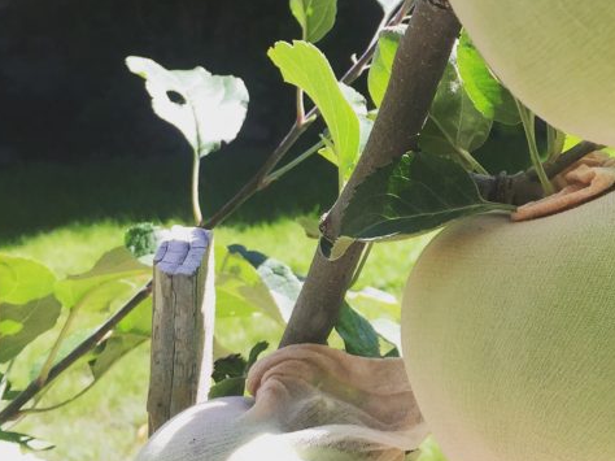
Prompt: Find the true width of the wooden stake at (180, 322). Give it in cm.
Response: 2.5 cm or so.

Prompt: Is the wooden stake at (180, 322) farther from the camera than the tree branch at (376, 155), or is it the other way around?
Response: The wooden stake, it's more distant.

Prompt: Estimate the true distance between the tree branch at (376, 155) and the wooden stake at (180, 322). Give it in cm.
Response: I'd say 14.3 cm.

